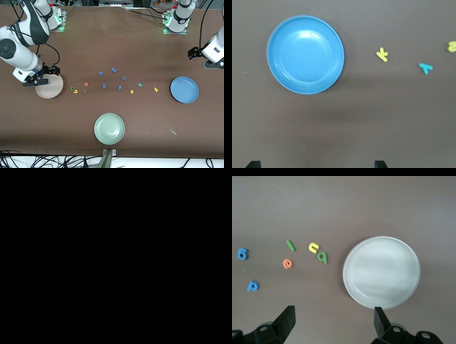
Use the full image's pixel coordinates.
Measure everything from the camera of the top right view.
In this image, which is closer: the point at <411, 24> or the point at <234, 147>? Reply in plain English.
That's the point at <411, 24>.

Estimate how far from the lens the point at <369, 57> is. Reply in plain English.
Approximately 50.8 centimeters.

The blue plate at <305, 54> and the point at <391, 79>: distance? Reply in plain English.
The distance is about 23.6 centimeters.

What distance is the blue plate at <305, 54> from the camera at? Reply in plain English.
Close to 50.0 centimeters.

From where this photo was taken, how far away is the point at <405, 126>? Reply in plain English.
The camera is 55.4 centimeters from the point at <405, 126>.

